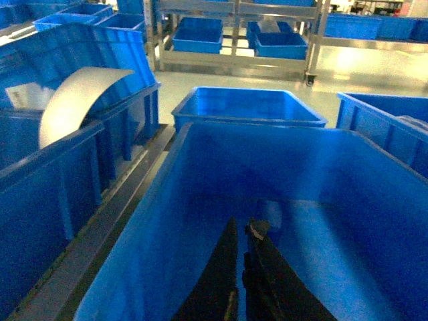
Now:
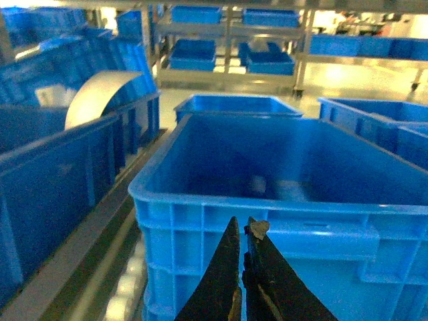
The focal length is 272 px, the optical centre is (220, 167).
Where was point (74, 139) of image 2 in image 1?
[38, 169]
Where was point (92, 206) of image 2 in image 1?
[70, 239]
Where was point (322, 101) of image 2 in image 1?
[342, 97]
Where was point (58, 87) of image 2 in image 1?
[32, 85]
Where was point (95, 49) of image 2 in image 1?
[75, 40]
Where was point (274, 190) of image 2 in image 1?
[291, 216]
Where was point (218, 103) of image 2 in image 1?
[224, 97]
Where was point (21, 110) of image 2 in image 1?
out of view
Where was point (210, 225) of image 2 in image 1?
out of view
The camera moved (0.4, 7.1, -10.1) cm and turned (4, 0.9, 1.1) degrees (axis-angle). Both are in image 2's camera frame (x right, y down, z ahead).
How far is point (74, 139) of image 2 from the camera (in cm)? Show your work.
Same point in image 1: (38, 169)
Lens distortion: small
With the camera's turn undone = (38, 169) rotated by (-4, -0.9, -1.1) degrees = (31, 192)
Shift in y = 192 - 139 = 53 px
Pixels from centre = 192 - 167 = 25 px
Depth = (focal length * move down - pixels from centre * move ahead) / shift = (272 * 7.1 - 25 * (-10.1)) / 53 = (1931.2 - (-252.5)) / 53 = 2183.7 / 53 = 41.2 cm
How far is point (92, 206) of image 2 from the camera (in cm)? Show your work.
Same point in image 1: (70, 239)
Lens distortion: small
With the camera's turn undone = (70, 239) rotated by (-4, -0.9, -1.1) degrees = (63, 264)
Shift in y = 264 - 206 = 58 px
Pixels from centre = 264 - 167 = 97 px
Depth = (focal length * move down - pixels from centre * move ahead) / shift = (272 * 7.1 - 97 * (-10.1)) / 58 = (1931.2 - (-979.7)) / 58 = 2910.9 / 58 = 50.2 cm
